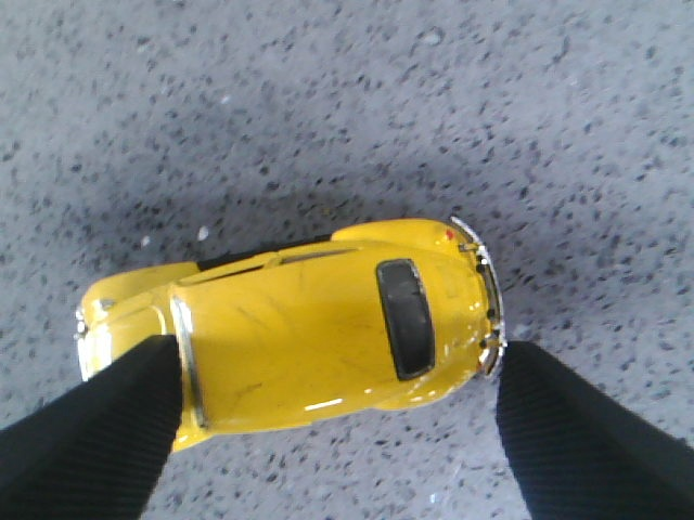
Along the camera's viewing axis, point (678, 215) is 139 mm out.
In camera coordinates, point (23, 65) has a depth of 161 mm.
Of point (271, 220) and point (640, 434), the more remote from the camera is point (271, 220).
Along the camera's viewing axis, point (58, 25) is 160 mm out.
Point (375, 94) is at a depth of 148 mm.
